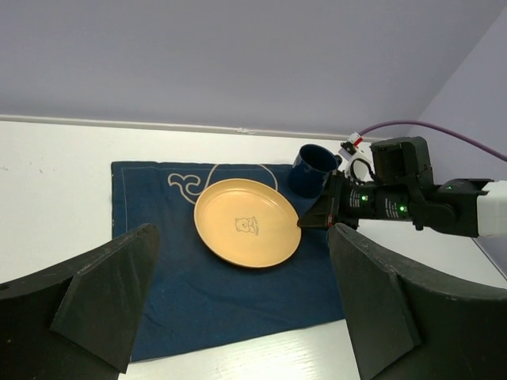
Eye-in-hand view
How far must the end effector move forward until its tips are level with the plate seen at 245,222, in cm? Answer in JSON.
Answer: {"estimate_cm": 24}
